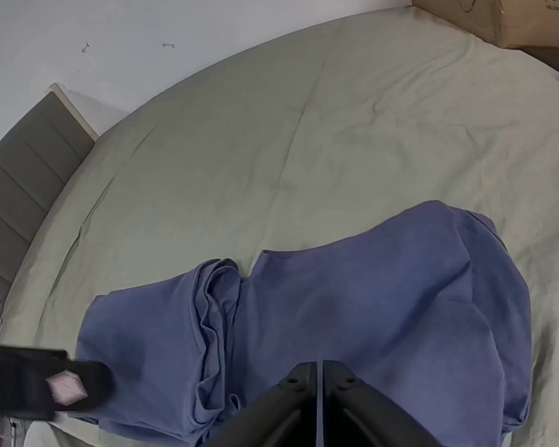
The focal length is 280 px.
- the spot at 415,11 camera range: 68.4 cm
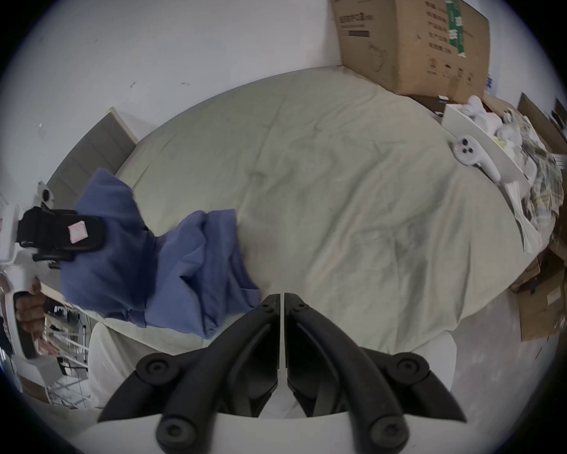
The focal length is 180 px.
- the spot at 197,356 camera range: 5.0 cm
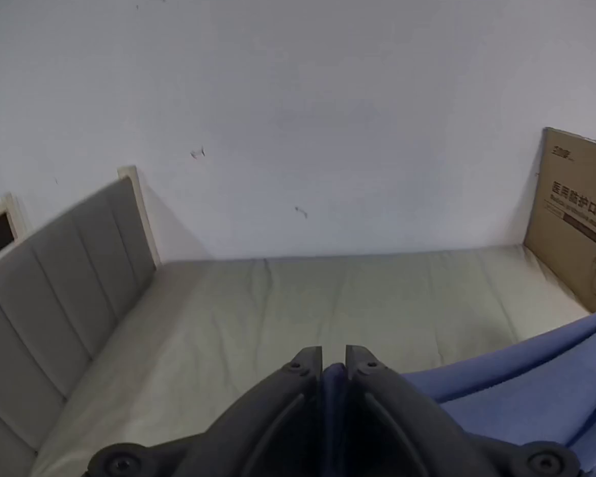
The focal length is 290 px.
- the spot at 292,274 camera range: 93.8 cm
